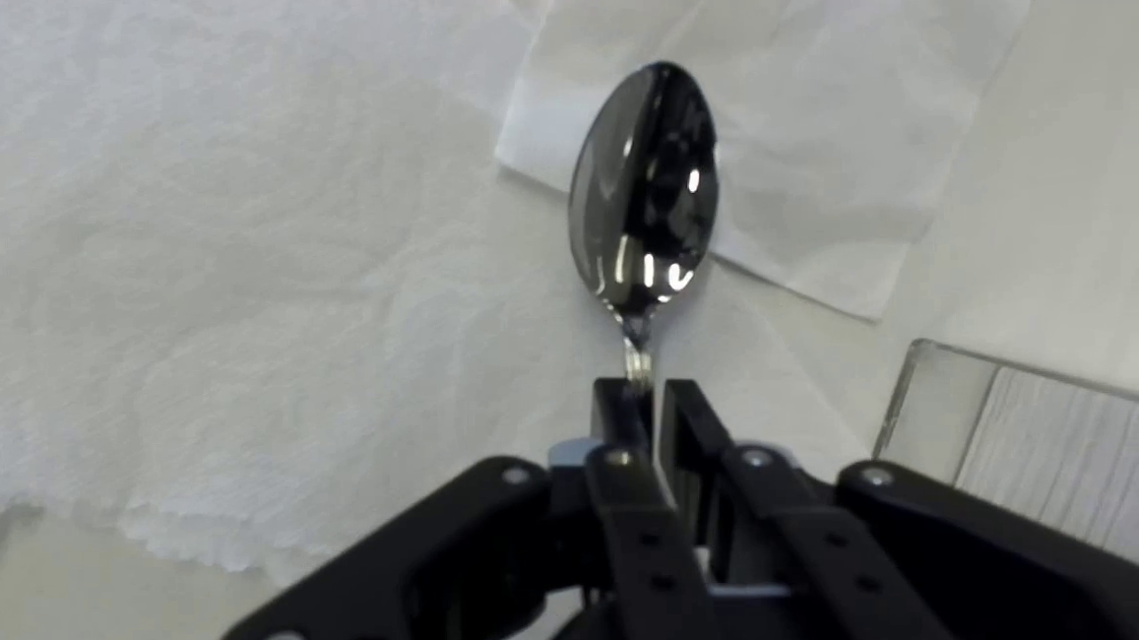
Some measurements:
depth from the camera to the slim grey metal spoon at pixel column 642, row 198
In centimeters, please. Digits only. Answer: 15.9
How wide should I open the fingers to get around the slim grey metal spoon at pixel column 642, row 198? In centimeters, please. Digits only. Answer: 3.4
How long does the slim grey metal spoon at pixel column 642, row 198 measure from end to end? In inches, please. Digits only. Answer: 2.5
